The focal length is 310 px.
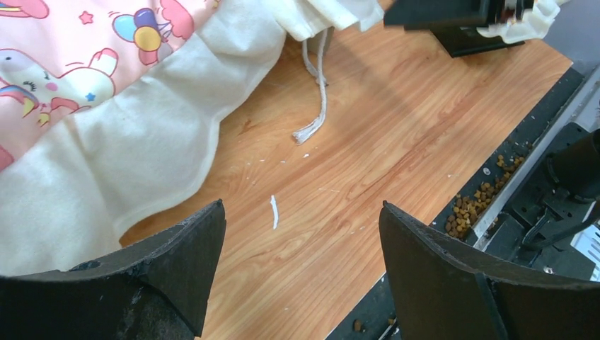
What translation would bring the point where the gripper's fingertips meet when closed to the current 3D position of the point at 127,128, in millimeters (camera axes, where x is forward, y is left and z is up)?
(20, 98, 42)

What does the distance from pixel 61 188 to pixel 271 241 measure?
16.7 cm

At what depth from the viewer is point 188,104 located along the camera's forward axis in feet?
0.687

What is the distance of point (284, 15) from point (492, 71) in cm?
36.5

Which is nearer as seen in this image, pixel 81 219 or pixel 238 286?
pixel 81 219

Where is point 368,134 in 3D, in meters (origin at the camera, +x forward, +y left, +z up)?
(0.353, -0.073, 0.044)

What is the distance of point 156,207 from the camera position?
21.8 centimetres

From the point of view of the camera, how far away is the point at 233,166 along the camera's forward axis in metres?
0.305

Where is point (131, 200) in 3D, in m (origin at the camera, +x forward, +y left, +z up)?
(0.200, 0.115, -0.018)

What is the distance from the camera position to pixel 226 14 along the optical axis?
0.213 m

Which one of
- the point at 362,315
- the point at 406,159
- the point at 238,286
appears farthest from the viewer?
the point at 406,159

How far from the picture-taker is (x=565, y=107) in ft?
1.482

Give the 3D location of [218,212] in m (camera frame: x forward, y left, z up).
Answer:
(0.134, 0.038, -0.018)

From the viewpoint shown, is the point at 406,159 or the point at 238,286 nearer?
the point at 238,286

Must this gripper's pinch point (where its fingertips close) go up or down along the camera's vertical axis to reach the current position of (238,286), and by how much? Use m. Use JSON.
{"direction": "down", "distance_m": 0.077}

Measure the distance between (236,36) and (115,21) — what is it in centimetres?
8.0

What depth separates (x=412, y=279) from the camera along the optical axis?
10.5 cm

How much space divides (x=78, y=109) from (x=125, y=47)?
4.1cm

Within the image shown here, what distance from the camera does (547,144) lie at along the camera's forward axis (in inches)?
15.73

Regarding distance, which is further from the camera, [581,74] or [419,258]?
[581,74]

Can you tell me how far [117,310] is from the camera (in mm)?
62

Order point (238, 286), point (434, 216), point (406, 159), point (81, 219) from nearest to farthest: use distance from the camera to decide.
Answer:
1. point (81, 219)
2. point (238, 286)
3. point (434, 216)
4. point (406, 159)

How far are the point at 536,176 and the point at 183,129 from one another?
0.388 meters

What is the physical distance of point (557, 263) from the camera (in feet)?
1.017

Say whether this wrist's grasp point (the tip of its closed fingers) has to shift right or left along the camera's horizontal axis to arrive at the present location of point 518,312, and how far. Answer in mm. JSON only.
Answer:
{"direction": "right", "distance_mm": 40}

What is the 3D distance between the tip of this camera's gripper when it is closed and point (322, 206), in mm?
154

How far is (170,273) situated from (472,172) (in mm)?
355
